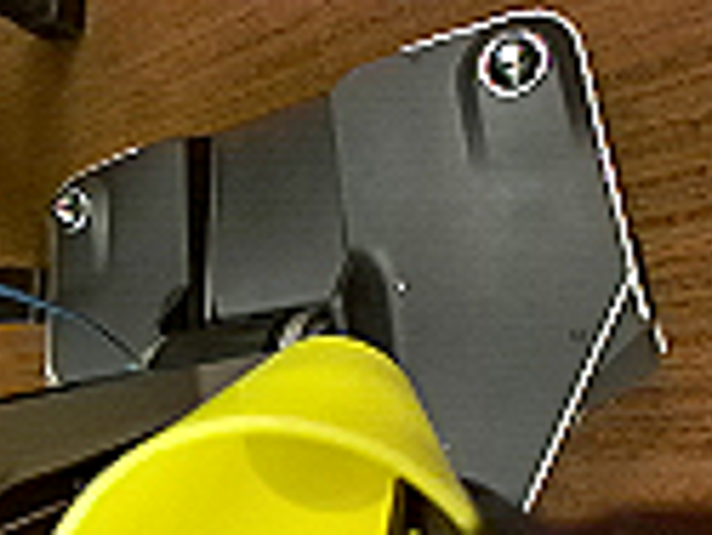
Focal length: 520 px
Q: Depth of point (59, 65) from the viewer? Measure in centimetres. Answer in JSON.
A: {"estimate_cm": 90}
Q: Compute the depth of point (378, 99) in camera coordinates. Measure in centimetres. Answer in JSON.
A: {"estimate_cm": 49}
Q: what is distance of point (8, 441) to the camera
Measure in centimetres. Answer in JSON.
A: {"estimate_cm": 21}
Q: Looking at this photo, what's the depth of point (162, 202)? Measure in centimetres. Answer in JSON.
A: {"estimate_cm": 60}
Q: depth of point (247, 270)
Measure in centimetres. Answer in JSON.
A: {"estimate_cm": 57}
